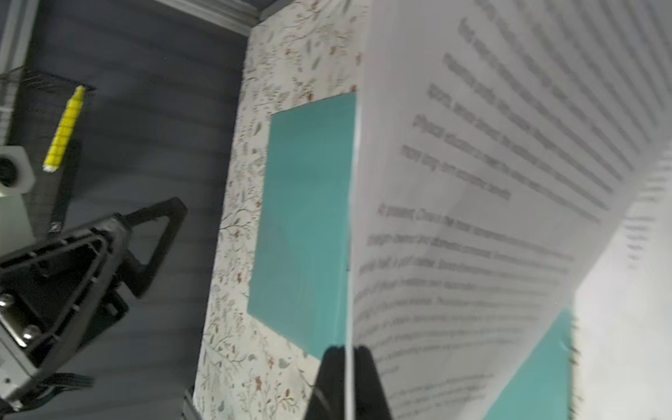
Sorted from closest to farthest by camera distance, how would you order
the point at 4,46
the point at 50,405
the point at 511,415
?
the point at 511,415 < the point at 4,46 < the point at 50,405

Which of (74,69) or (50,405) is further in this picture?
(50,405)

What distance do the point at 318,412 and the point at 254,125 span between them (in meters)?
0.686

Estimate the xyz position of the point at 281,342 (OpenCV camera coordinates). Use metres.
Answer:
(-0.075, 0.165, 0.570)

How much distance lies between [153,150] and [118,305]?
1.670 ft

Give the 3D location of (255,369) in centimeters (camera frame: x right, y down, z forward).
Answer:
(-11.8, 21.5, 61.9)

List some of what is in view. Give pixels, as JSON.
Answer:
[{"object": "single lifted sheet", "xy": [534, 111]}]

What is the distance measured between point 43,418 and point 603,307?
846mm

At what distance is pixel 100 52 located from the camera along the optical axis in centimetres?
68.5

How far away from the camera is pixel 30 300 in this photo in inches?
8.94

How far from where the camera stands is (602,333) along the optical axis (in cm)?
25.3

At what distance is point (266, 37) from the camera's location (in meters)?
0.723

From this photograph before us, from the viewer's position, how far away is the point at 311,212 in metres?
0.535

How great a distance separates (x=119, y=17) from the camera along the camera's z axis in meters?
0.695

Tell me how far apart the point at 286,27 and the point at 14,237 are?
1.686 ft

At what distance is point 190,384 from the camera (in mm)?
857

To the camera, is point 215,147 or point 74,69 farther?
point 215,147

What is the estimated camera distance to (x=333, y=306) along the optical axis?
479 millimetres
